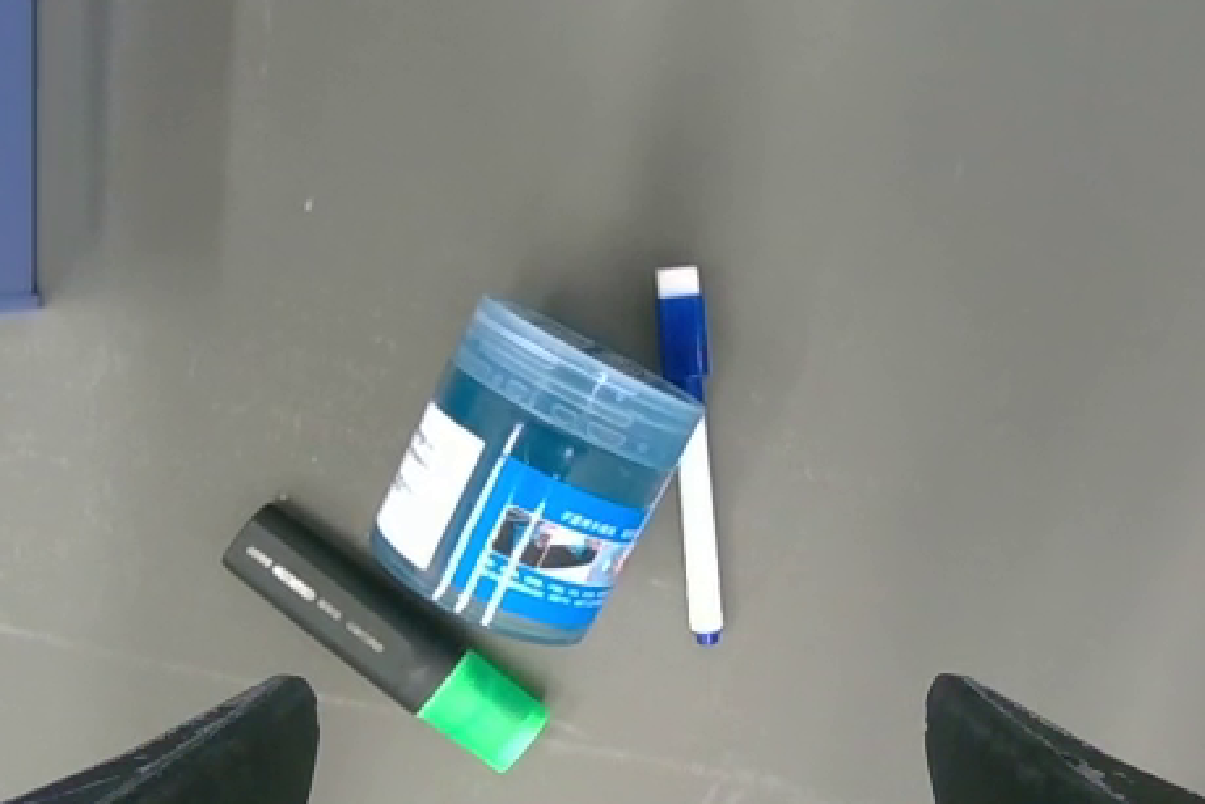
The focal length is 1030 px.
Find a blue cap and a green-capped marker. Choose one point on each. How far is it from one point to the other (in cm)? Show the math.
Blue cap: at (682, 326), depth ≈ 28.7 cm
Green-capped marker: at (386, 635), depth ≈ 30.3 cm
Difference in the image plane ≈ 12.3 cm
Depth difference = 30.3 - 28.7 = 1.6 cm
Total distance = sqrt(difference in the image plane^2 + depth difference^2) = sqrt(12.3^2 + 1.6^2) = 12.4 cm
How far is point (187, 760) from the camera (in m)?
0.107
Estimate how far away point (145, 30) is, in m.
0.269
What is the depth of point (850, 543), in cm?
31.8
